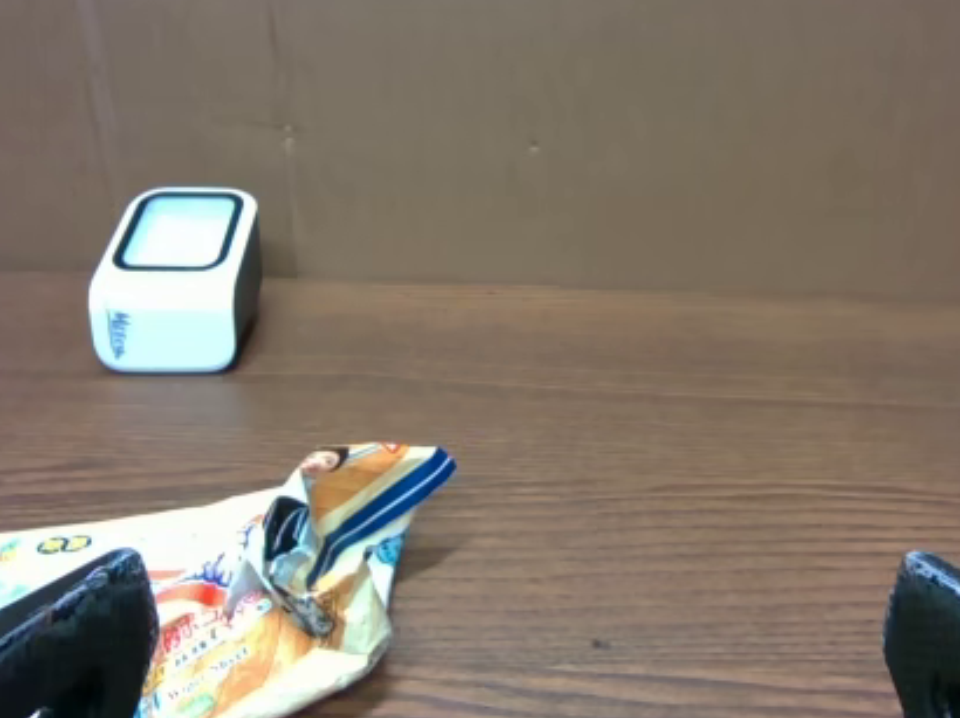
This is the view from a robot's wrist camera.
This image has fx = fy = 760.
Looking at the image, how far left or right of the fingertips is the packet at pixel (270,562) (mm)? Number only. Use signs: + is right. -90
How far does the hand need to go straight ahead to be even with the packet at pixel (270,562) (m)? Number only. 0.14
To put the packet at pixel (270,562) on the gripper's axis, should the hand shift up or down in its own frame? down
